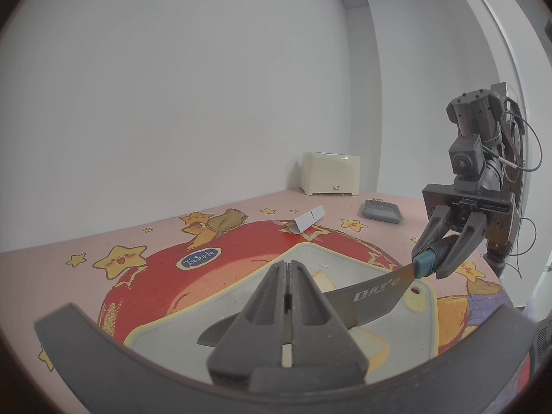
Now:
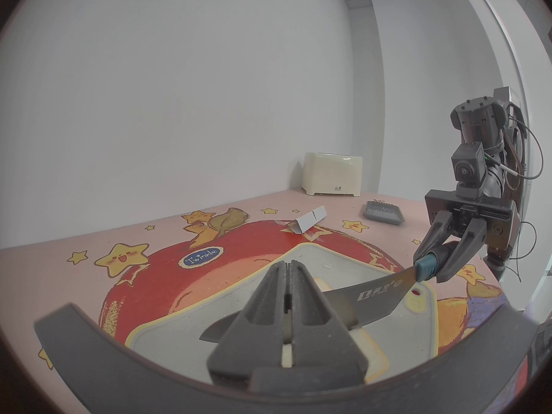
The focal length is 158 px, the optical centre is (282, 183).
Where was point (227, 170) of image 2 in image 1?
[166, 112]
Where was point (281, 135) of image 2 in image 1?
[237, 82]
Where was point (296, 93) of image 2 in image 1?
[261, 43]
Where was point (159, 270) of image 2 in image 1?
on the gripper
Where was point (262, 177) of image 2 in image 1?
[211, 126]
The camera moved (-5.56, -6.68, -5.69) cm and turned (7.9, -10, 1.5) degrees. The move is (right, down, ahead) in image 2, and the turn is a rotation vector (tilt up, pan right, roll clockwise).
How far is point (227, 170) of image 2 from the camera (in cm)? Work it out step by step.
Match in image 1: (166, 112)
Lens distortion: too large to triangulate
Estimated depth ≈ 36.9 cm
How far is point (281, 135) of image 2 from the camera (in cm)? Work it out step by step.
Match in image 1: (237, 82)
Lens distortion: too large to triangulate
Estimated depth ≈ 49.3 cm
